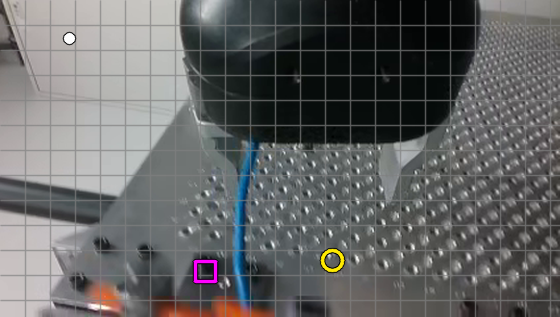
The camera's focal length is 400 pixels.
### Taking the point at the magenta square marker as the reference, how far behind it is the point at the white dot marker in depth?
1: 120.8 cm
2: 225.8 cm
1

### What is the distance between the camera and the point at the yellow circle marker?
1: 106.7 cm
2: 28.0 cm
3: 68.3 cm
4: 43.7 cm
2

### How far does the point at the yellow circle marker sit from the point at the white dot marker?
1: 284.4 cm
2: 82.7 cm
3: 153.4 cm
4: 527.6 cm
3

